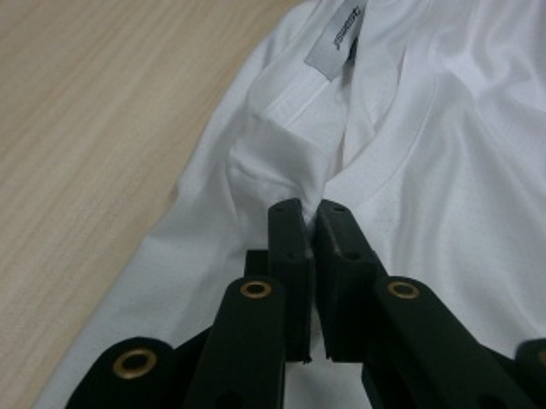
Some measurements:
Q1. Which is at a greater distance from the camera, pixel <454, 24> or pixel <504, 213>? Answer in a sentence.
A1. Pixel <454, 24> is farther.

Q2. When you look at this picture and think about how far things are from the camera, which would you say is nearer, the small label at <340, 34> or pixel <273, 292>? Tell me briefly.
A2. pixel <273, 292>

Q3. From where the camera sits, does pixel <314, 108> lie nearer than pixel <2, 328>?
A3. No

Q4. What is the Euclidean distance between pixel <265, 138> and the small label at <340, 34>? Answer in mm. Tell me briefly.
A4. About 71 millimetres.

Q5. What's the camera depth reading for pixel <234, 155>? Answer in mm. Tell me briefly.
A5. About 131 millimetres from the camera.

Q6. Pixel <265, 138> is how far from the camera? Answer in mm. Answer in a sentence.
A6. It's about 136 millimetres away.

Q7. Using depth, how far is pixel <314, 108> from pixel <234, 155>? Answer in mm. Tell me briefly.
A7. roughly 47 millimetres

